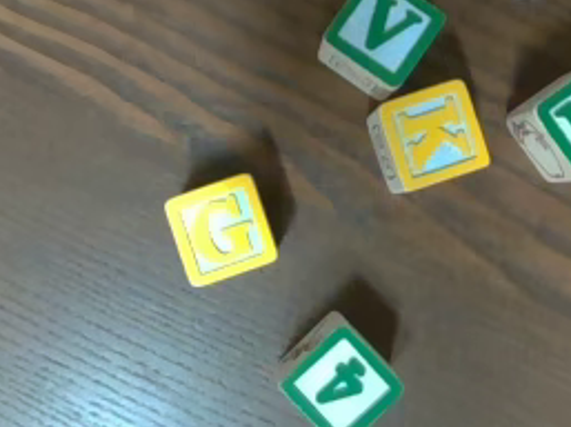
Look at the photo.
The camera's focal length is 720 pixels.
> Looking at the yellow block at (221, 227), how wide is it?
about 1.2 inches
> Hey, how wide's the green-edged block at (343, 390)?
about 1.2 inches
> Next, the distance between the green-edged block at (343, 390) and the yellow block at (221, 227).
about 2.6 inches
